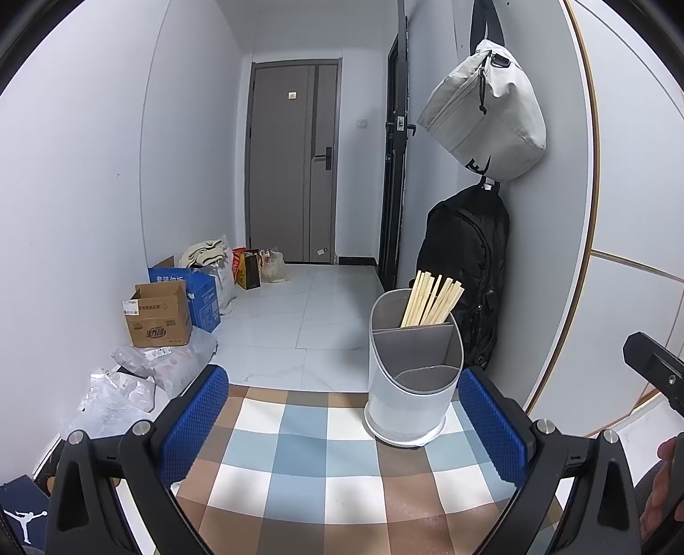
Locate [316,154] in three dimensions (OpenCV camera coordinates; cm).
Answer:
(-22.7, -110.0, 228.4)

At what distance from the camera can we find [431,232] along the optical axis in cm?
59.3

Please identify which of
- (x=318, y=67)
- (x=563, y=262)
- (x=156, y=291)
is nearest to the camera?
(x=563, y=262)

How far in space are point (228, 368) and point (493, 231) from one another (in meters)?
1.072

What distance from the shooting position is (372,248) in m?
2.562

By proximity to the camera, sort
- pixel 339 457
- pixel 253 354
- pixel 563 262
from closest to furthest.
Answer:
pixel 339 457
pixel 563 262
pixel 253 354

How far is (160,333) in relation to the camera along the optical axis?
0.905 metres

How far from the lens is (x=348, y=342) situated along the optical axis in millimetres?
1310

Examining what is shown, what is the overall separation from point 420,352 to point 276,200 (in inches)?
92.77

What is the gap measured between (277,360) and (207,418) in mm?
1131

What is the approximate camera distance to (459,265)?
0.474m

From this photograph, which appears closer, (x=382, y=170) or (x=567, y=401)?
(x=567, y=401)

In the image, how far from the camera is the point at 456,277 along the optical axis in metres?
0.483

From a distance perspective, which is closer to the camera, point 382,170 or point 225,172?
point 225,172

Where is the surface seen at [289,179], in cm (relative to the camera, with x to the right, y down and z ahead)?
(-47.6, -89.5, 235.8)

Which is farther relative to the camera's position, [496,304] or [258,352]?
[258,352]

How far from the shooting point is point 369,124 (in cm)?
218.4

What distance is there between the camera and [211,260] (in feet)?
4.331

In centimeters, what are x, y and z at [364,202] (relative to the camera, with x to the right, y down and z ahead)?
(19.8, -67.5, 242.1)

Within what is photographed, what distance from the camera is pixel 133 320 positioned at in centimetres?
84.9

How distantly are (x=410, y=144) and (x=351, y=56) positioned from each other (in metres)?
1.540

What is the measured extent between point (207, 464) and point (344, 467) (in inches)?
6.58

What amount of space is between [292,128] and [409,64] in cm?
139.7
